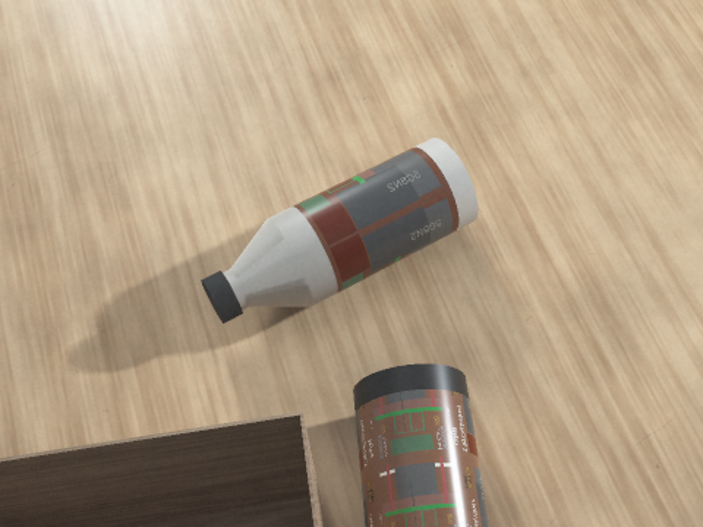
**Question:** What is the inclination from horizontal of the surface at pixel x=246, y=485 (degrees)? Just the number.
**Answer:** 90

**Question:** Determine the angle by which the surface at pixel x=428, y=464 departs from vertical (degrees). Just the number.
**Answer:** 86

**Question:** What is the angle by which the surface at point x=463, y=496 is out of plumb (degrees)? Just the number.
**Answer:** 55

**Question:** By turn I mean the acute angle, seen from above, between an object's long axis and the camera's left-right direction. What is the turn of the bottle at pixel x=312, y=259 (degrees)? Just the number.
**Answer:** 30

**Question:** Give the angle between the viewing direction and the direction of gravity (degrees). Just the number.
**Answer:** 29

